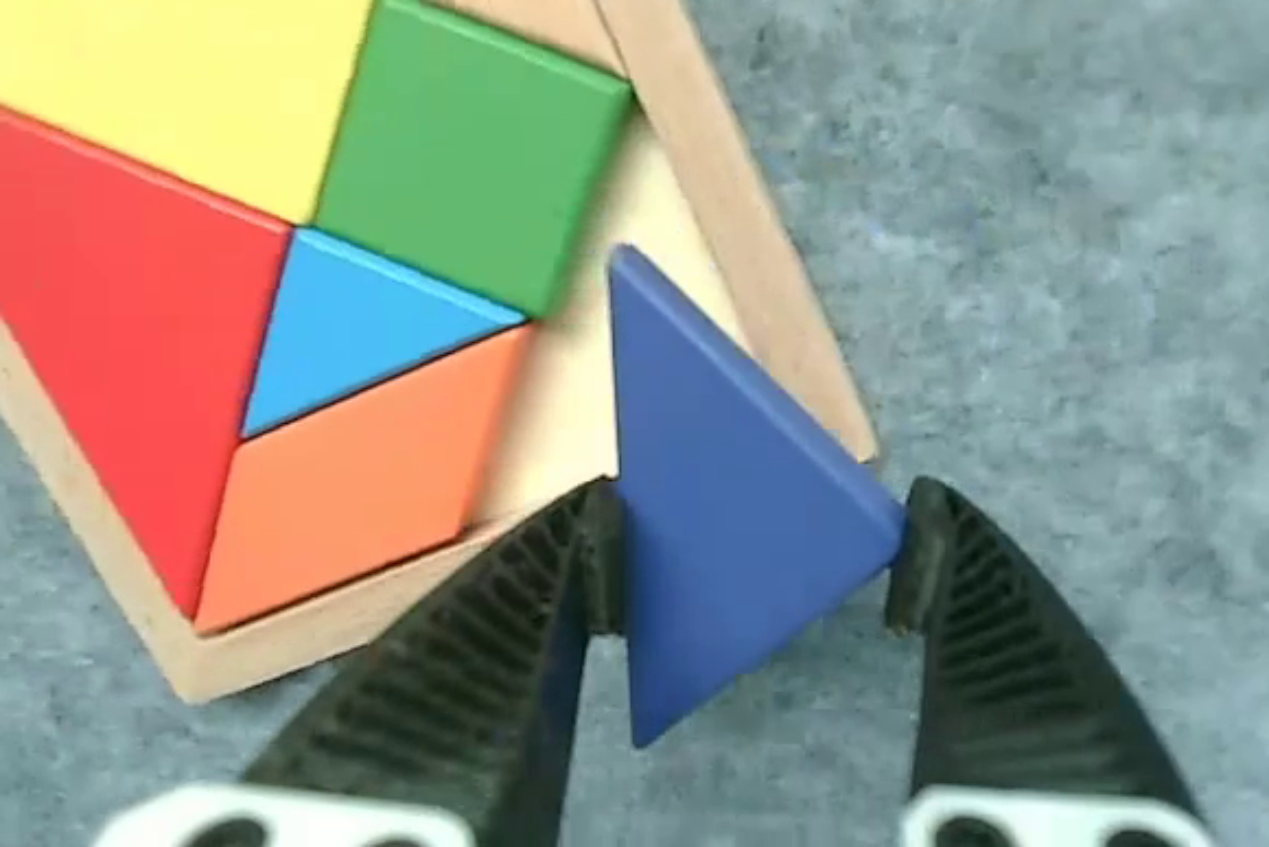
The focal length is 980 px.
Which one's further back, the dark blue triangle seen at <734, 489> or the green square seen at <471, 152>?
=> The green square
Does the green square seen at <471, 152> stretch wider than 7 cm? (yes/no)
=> No
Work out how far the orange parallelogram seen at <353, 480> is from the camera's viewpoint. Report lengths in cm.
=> 15.5 cm
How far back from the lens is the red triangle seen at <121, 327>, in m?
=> 0.152 m
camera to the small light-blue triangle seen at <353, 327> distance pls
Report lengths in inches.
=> 5.8 in
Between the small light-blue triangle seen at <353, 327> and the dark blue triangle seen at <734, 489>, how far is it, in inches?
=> 2.6 in
